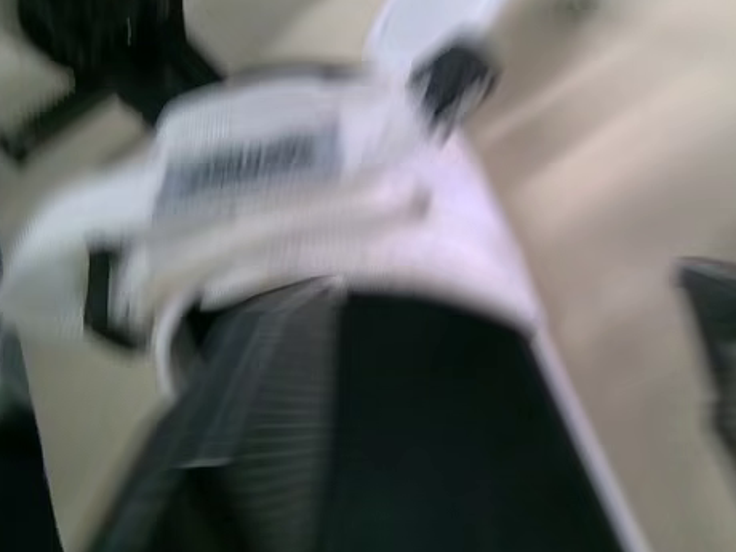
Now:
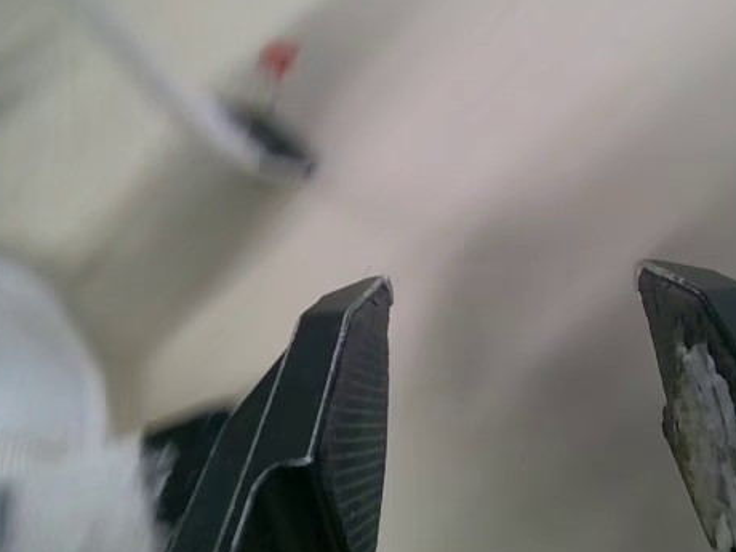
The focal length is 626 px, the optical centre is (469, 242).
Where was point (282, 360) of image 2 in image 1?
on the gripper
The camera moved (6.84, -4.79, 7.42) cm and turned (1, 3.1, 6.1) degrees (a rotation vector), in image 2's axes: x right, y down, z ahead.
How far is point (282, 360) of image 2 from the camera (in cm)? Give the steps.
Same point in image 1: it moves with the camera, so can't triangulate
Depth by eye ~ 7.4 cm
